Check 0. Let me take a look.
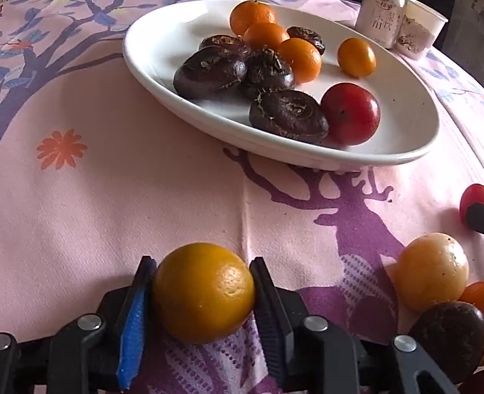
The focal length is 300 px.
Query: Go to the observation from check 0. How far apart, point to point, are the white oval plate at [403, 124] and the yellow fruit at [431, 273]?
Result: 143 mm
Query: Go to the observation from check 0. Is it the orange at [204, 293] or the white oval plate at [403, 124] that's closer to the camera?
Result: The orange
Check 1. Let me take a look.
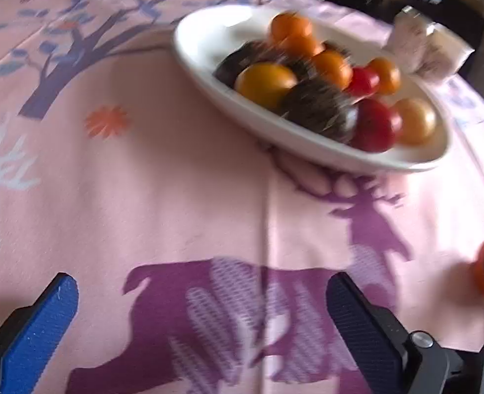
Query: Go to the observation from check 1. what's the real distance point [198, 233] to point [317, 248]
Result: 63 mm
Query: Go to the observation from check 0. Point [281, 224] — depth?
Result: 151 mm
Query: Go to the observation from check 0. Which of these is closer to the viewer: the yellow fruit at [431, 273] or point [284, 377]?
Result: Point [284, 377]
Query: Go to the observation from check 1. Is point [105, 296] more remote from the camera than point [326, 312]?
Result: No
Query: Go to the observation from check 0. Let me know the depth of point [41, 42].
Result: 240 mm
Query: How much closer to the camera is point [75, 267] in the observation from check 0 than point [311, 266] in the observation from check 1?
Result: 33 mm
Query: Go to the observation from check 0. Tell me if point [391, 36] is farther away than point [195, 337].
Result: Yes
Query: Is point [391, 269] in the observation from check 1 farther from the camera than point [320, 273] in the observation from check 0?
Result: Yes
